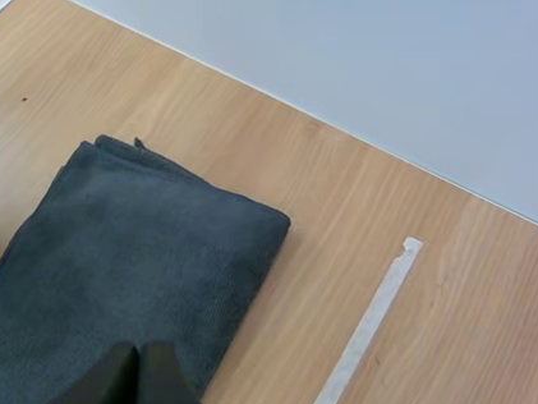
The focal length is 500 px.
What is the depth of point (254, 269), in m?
0.34
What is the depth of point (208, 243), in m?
0.36
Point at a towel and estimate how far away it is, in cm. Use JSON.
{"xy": [118, 274], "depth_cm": 34.8}
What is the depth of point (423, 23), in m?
0.28
